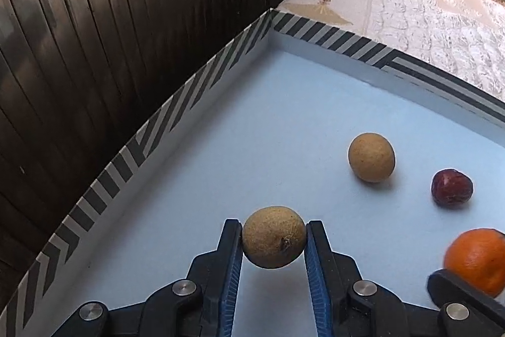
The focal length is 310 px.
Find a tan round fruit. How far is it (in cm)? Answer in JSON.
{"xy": [274, 233], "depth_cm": 10.8}
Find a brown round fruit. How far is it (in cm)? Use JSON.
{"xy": [452, 188], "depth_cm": 15.4}
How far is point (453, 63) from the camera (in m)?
0.260
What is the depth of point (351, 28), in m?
0.279
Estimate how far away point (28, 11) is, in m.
0.145
